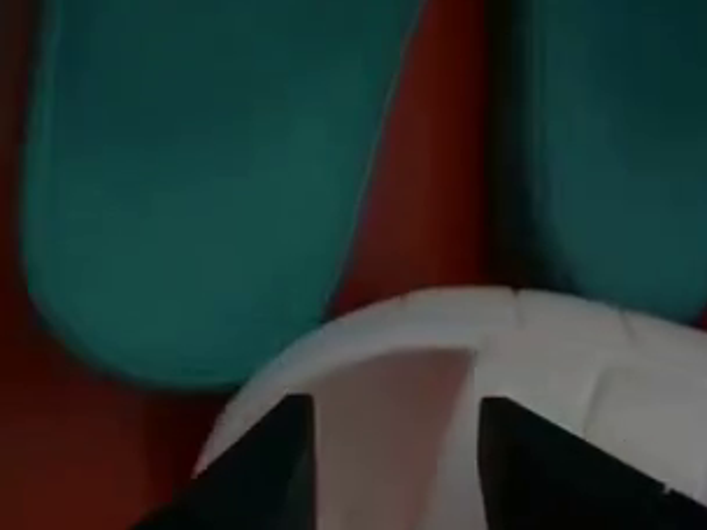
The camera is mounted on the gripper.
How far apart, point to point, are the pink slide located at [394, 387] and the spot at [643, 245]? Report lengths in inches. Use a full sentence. The vector from the pink slide located at [394, 387] to the spot at [643, 245] has a length of 4.7 in.
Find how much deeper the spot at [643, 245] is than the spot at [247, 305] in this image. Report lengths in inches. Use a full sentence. How much farther the spot at [643, 245] is than the spot at [247, 305] from the camera: 2.1 in.
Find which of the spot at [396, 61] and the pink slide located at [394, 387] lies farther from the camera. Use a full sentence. Comparing the spot at [396, 61] with the pink slide located at [394, 387], the object at greater depth is the spot at [396, 61].
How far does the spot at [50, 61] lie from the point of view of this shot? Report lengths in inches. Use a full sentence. The camera is separated from the spot at [50, 61] by 6.2 in.
